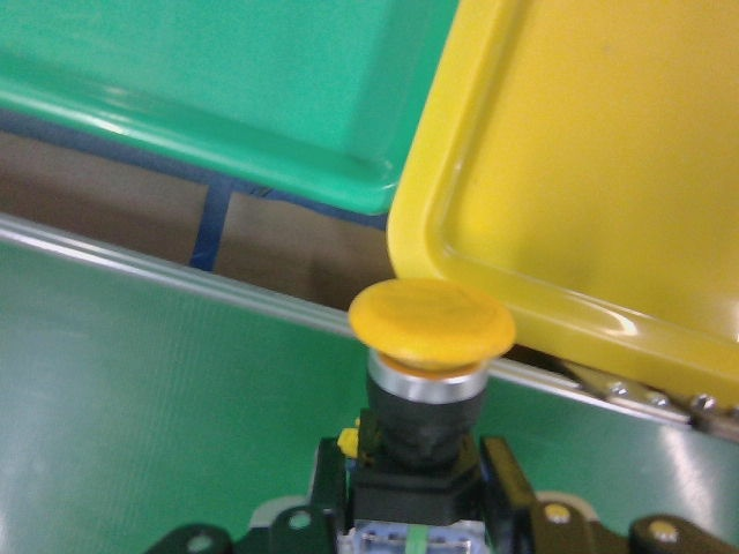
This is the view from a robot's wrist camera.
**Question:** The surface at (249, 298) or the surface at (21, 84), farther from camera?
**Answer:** surface at (21, 84)

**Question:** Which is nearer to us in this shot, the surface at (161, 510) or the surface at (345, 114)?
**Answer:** surface at (161, 510)

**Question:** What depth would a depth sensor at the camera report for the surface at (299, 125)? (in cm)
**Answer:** 22.4

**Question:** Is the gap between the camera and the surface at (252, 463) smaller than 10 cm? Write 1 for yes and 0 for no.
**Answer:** 0

